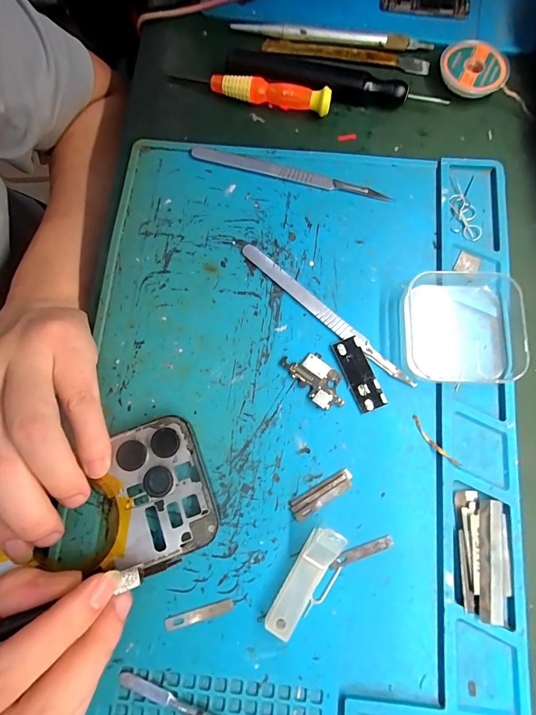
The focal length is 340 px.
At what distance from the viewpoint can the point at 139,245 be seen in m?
0.216

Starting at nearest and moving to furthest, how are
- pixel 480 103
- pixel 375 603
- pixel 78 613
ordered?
pixel 78 613, pixel 375 603, pixel 480 103

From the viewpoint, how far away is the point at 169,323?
8.13 inches

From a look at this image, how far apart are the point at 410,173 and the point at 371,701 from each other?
0.298 meters

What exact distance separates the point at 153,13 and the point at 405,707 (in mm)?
455

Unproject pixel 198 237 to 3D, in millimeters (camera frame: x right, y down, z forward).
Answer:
(-45, -78, 218)

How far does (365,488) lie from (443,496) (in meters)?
0.041

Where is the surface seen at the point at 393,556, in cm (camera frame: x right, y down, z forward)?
(6.6, 10.6, 17.8)

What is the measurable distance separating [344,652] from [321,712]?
29 millimetres

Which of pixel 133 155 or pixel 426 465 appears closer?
pixel 426 465

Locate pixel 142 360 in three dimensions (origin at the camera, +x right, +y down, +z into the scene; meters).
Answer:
(-0.076, 0.002, 0.203)

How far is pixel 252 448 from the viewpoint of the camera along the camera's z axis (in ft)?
0.629

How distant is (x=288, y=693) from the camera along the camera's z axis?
16.8 cm

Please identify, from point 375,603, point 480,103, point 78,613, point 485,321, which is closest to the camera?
point 78,613

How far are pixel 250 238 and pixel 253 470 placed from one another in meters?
0.144

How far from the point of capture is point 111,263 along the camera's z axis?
0.700 ft

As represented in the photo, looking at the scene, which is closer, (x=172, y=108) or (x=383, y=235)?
(x=383, y=235)

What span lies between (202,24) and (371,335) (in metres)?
0.269

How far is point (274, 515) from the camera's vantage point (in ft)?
0.605

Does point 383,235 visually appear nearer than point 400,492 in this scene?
No

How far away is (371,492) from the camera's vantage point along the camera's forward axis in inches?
7.29

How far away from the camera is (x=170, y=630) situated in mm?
173

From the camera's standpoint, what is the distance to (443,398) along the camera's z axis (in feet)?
0.622
